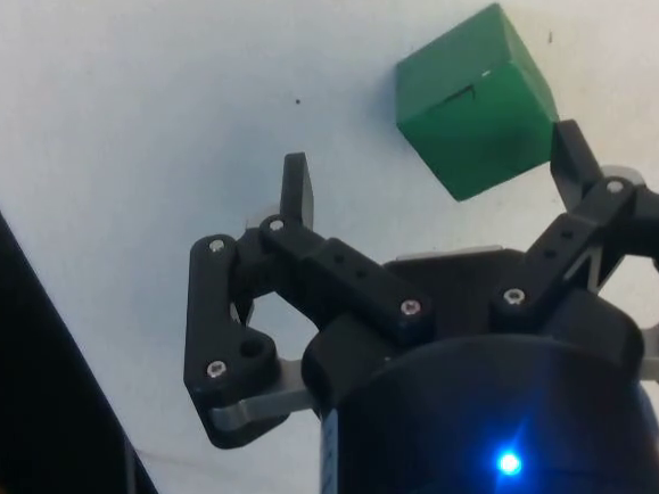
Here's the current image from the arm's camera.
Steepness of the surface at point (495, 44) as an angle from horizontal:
90°
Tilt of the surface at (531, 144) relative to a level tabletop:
1°
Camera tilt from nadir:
43°
